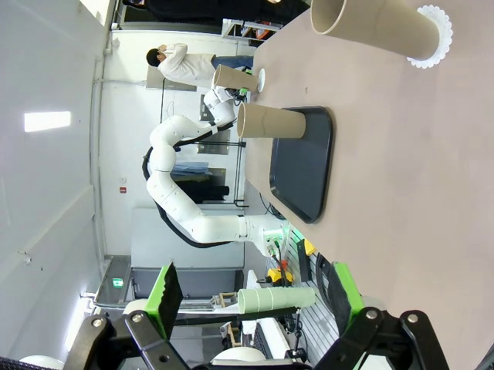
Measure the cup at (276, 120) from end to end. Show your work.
Physical size ≈ 16.8 cm
Edges: (237, 120), (305, 121)
Apparent size = √((305 − 237)² + (121 − 120)²) = 68 px
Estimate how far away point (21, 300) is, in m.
1.690
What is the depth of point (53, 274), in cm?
250.5
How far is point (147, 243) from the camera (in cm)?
434.0
